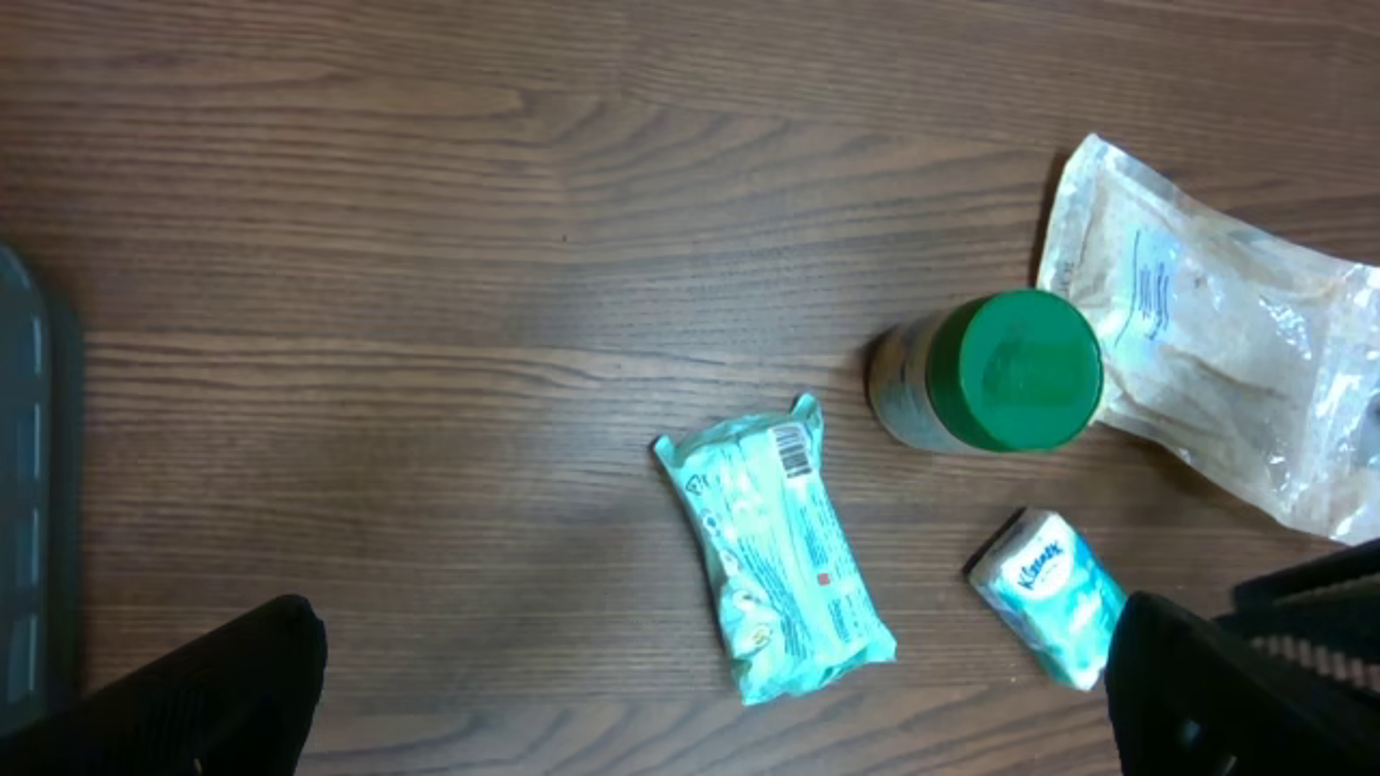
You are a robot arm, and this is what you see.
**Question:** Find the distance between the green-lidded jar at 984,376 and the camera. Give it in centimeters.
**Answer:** roughly 27.4cm

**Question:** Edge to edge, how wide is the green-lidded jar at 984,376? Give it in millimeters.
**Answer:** roughly 61mm

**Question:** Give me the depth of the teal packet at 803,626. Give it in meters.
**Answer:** roughly 0.309m

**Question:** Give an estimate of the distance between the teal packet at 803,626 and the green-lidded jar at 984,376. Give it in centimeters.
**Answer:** roughly 13.3cm

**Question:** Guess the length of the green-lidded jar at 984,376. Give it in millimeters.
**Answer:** roughly 97mm

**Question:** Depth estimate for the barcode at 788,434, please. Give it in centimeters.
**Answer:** roughly 32.1cm

